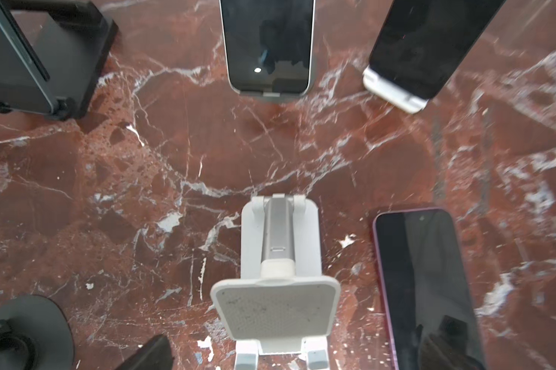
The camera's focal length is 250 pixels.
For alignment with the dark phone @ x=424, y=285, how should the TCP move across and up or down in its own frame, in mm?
108 mm right, then 58 mm down.

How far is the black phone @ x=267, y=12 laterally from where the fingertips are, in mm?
18 mm left.

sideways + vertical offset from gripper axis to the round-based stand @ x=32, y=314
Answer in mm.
209 mm left, then 75 mm down.

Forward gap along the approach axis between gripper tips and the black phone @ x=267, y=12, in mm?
Approximately 170 mm.

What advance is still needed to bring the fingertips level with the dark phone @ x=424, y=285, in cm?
Approximately 9.5 cm.

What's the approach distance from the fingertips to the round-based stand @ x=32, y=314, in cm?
Approximately 8.6 cm.

